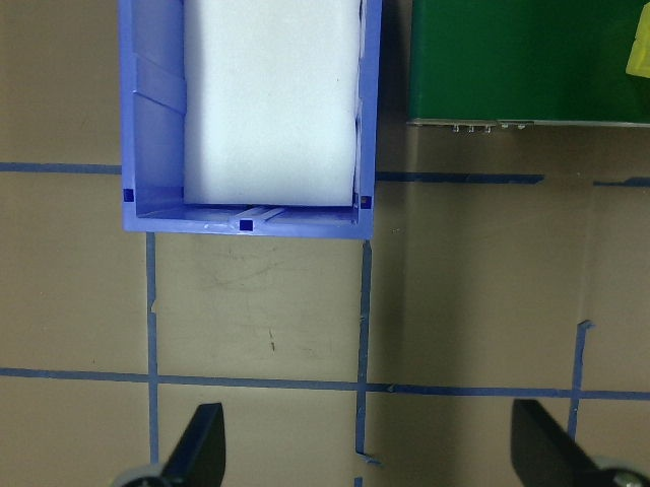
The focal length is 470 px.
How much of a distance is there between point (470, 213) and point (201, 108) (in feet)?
0.990

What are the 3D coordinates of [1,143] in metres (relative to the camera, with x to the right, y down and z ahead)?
(-0.359, -0.110, 0.513)

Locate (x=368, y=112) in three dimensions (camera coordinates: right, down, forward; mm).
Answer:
(31, -105, 373)

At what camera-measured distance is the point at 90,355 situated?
0.546m

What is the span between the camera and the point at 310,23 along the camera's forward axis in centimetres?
46.6

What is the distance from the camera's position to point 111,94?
0.500 meters

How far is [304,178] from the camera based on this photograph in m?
0.486

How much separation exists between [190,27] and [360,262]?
297mm

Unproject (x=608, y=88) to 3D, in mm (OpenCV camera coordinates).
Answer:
(251, -139, 420)

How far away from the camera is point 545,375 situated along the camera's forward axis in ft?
1.730

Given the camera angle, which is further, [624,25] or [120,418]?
[120,418]

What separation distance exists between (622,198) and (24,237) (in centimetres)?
65.4

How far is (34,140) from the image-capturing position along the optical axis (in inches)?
20.12

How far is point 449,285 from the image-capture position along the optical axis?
1.694 feet

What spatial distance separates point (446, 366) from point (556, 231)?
7.47 inches

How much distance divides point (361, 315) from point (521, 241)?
0.191m

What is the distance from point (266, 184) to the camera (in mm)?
487

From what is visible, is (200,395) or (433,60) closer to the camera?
(433,60)

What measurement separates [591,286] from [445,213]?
179mm

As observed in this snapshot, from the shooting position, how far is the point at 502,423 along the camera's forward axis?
538 millimetres
